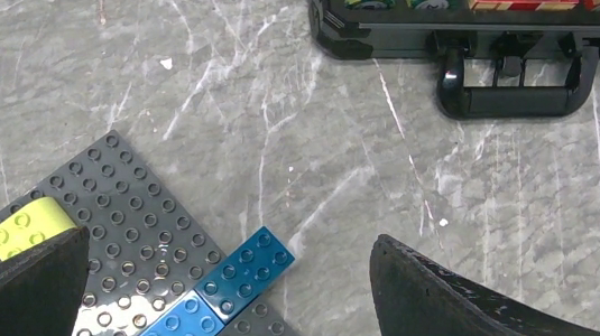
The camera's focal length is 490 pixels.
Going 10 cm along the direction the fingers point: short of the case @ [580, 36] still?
yes
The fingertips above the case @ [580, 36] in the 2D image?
no
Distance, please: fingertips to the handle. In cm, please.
32.1 cm
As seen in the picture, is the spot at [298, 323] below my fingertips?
yes
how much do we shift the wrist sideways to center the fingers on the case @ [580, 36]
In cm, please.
right: 27.9 cm
